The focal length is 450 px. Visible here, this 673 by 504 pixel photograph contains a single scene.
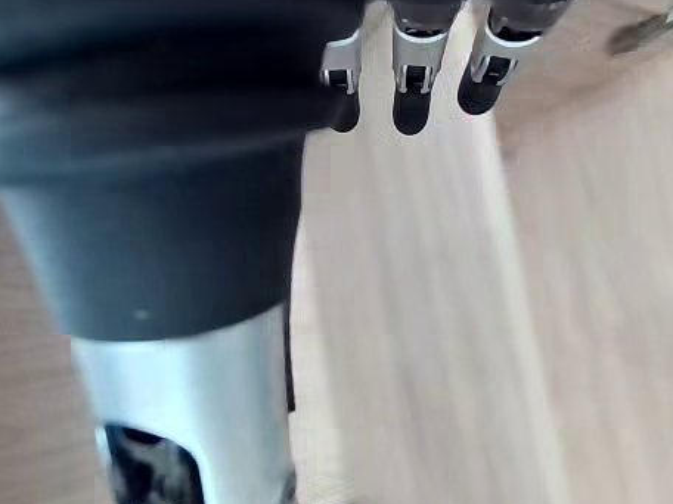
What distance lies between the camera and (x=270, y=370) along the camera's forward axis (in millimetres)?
70

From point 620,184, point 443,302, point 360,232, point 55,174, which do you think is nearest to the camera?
point 55,174

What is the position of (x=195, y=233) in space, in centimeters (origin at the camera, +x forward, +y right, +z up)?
(7.6, -2.4, 0.3)

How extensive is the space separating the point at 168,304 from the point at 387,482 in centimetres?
46.5

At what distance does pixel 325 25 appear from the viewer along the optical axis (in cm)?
5.9

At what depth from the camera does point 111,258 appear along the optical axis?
0.076 m

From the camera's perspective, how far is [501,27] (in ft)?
0.413

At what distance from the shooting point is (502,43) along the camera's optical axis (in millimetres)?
135

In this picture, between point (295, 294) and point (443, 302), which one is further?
point (295, 294)

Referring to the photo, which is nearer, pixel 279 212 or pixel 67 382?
pixel 279 212

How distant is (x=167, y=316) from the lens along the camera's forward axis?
0.076 metres

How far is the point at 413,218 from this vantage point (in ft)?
1.244

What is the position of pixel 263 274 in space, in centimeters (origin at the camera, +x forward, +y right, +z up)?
(8.1, -1.3, -0.4)

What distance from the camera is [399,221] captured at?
1.309 feet

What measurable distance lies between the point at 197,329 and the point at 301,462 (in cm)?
54.5

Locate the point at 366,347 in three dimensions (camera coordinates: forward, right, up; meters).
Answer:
(0.474, 0.033, -0.101)

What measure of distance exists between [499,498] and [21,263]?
0.514 meters

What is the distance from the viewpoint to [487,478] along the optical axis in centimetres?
34.0

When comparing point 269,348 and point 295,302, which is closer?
point 269,348

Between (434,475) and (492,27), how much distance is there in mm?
378

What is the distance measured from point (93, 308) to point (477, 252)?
0.290 meters

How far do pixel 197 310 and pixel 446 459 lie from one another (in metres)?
0.366

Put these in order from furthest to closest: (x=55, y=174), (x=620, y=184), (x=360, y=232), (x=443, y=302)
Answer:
1. (x=620, y=184)
2. (x=360, y=232)
3. (x=443, y=302)
4. (x=55, y=174)
